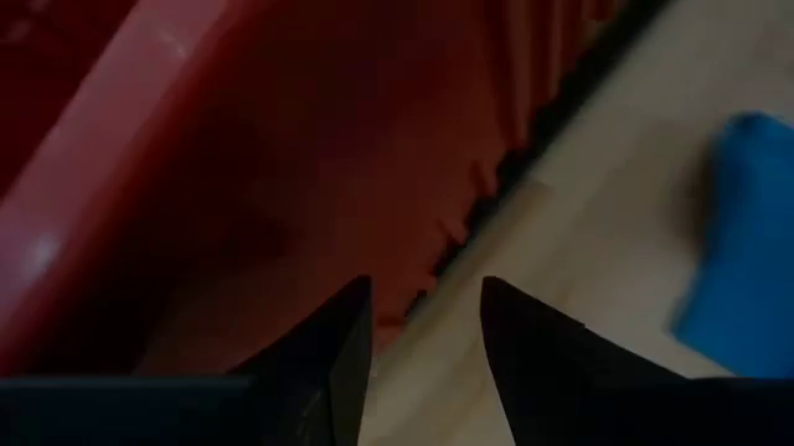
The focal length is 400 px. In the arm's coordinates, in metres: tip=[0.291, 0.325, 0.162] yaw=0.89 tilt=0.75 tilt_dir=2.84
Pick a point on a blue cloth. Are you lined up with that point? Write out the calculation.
Blue cloth: pixel (735, 326)
Where the gripper would land, going straight down: (499, 336)
Error right in the picture ≈ 0.123 m
Error up in the picture ≈ 0.002 m
Picture right, in the arm's axes = (cos(yaw), sin(yaw)) = (cos(0.89), sin(0.89)) = (0.629, 0.777)
Picture up, in the arm's axes = (-sin(yaw), cos(yaw)) = (-0.777, 0.629)
Move = error right · picture right + error up · picture up = 0.123 · (0.629, 0.777) + 0.002 · (-0.777, 0.629) = (0.076, 0.097) m
Goal = tip + move = (0.291, 0.325) + (0.076, 0.097) = (0.367, 0.422) m
Distance to move = √(0.076² + 0.097²) = 0.123 m
Lined up (within 0.02 m)? 0.123 ≥ 0.02, so no
